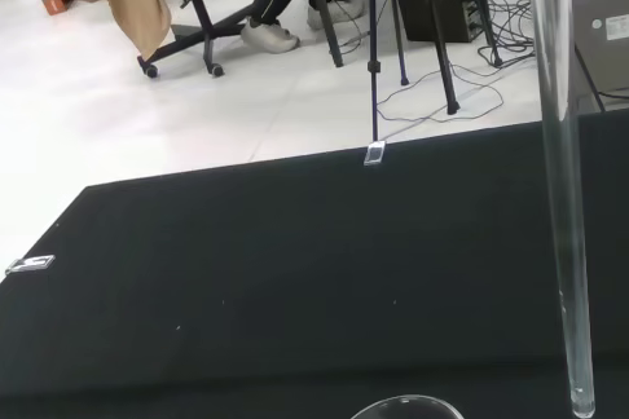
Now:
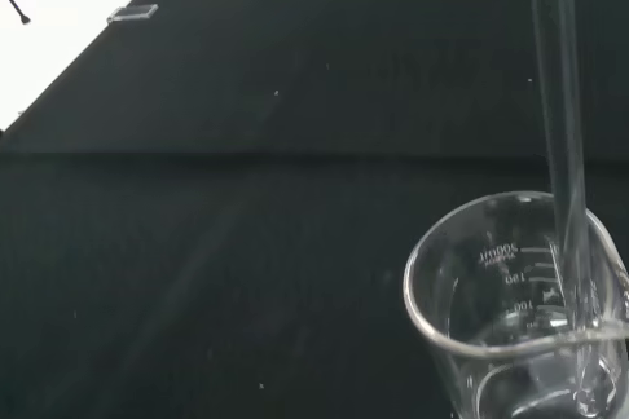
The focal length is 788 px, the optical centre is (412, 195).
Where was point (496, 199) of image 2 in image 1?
[386, 402]
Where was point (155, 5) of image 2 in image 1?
[52, 256]
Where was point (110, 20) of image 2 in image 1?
[8, 271]
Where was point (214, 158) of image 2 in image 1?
[125, 392]
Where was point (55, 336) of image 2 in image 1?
out of view
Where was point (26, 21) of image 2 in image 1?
out of view
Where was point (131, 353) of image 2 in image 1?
out of view
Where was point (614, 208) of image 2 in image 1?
[470, 402]
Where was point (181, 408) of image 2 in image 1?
out of view
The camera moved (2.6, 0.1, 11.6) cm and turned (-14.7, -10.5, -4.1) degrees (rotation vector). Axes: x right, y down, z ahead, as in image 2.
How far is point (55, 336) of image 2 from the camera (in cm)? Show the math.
In image 1: out of view, so can't triangulate
Depth by eye ≈ 42.6 cm
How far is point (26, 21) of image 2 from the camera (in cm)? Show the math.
In image 1: out of view, so can't triangulate
Depth by eye ≈ 272.4 cm
